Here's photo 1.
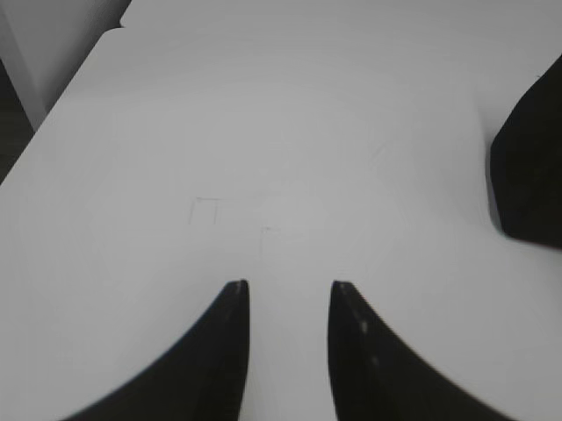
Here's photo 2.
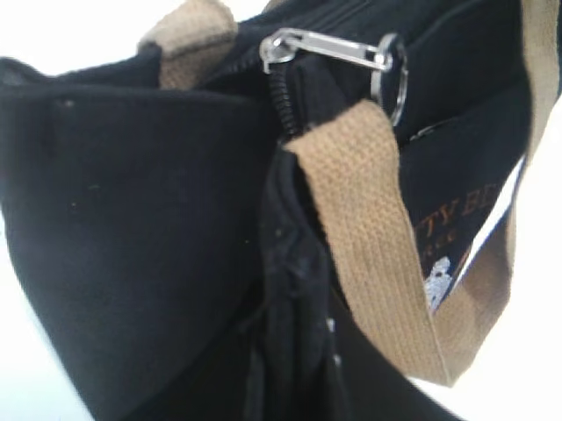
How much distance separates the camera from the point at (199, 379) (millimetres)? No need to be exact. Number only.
72
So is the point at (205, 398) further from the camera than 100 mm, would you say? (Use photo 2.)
No.
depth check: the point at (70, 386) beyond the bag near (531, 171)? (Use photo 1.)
No.
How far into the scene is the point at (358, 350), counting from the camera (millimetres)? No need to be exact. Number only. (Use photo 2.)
82
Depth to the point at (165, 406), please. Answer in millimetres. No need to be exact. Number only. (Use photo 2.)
63
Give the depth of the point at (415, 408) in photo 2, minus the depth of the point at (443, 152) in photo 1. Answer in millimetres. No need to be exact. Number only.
-338
